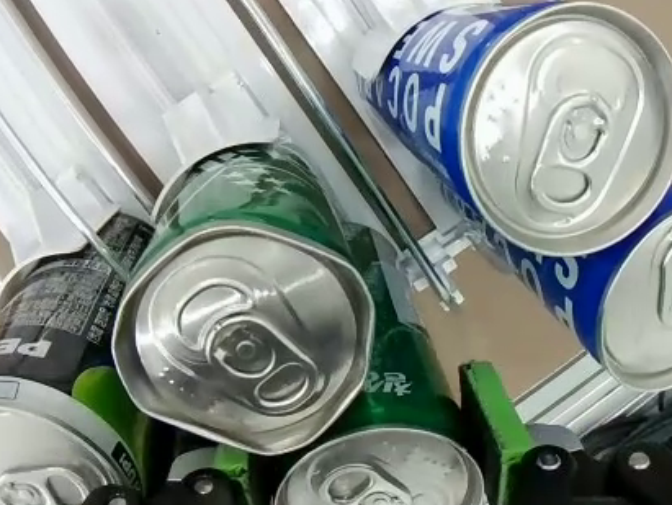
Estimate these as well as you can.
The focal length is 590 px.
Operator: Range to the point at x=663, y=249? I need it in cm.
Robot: about 12 centimetres
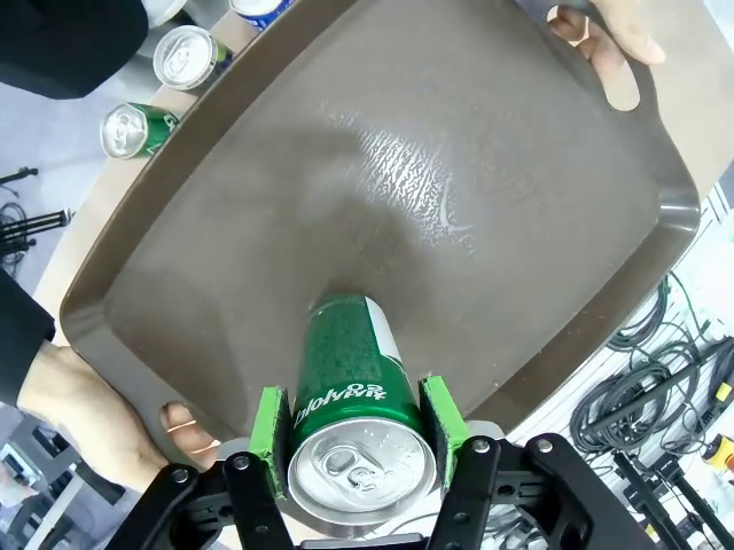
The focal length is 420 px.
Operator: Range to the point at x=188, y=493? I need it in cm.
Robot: about 9 centimetres
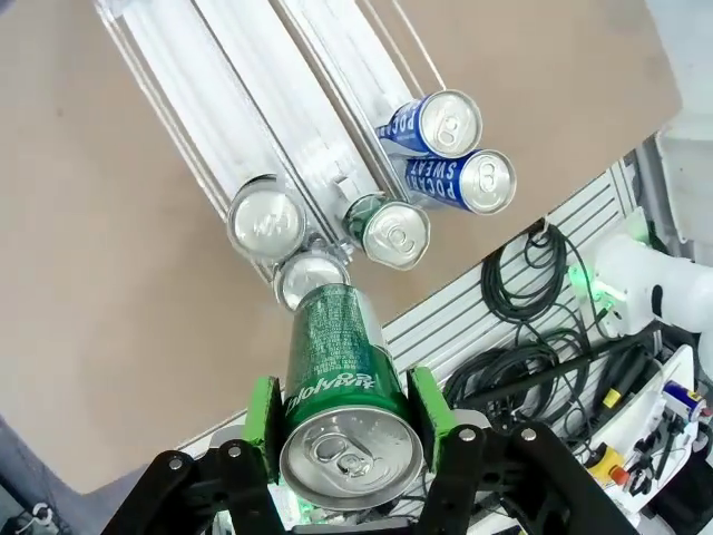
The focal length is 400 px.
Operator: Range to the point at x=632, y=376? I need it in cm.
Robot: about 75 centimetres
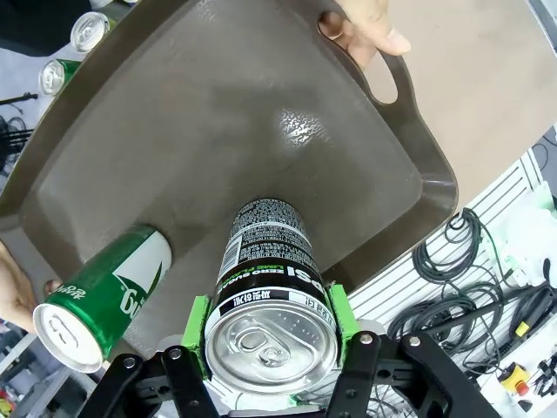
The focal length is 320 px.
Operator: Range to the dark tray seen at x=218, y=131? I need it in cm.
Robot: about 24 centimetres
